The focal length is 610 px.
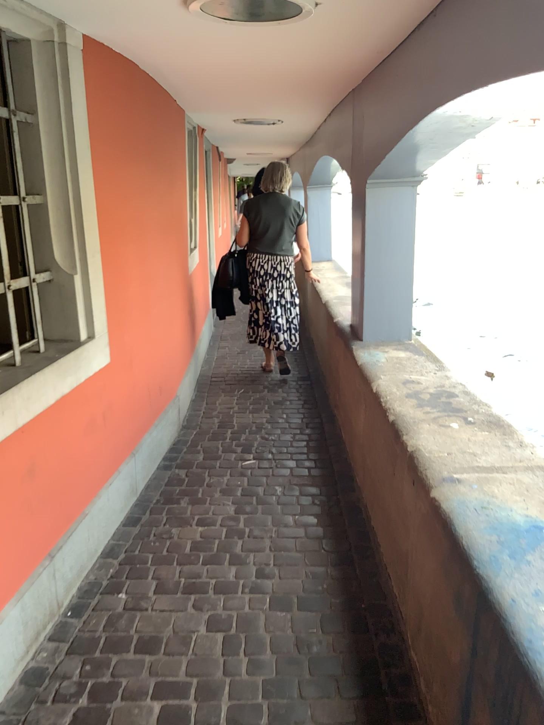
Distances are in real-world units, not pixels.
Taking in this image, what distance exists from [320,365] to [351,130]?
1.89m

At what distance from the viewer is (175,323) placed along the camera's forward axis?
3.71 metres

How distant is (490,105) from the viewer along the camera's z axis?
6.04 feet

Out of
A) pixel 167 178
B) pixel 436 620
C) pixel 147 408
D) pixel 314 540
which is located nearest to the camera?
pixel 436 620

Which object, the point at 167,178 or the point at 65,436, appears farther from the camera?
the point at 167,178

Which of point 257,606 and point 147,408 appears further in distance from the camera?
point 147,408

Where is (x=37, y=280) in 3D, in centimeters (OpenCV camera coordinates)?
(-84, -27, 218)

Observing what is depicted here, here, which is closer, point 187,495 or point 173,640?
point 173,640

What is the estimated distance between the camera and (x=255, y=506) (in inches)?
111

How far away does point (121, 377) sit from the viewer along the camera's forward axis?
2742mm

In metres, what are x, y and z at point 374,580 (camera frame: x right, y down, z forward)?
(0.39, 0.85, 2.28)

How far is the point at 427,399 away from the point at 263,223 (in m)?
2.52

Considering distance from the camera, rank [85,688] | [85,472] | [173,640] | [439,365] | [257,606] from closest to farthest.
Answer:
1. [85,688]
2. [173,640]
3. [257,606]
4. [85,472]
5. [439,365]

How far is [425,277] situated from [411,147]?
839 mm

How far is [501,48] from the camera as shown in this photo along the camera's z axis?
128 centimetres

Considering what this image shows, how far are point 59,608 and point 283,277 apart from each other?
3.00m

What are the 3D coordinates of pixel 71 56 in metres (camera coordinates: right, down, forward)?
(-0.70, -1.04, 2.12)

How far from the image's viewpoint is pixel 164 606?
2.15 metres

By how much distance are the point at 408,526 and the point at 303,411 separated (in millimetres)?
2059

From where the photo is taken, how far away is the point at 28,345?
2074 millimetres

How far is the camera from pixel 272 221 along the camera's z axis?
4.51 meters

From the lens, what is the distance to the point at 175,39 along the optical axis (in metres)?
2.26

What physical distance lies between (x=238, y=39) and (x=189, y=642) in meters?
2.14
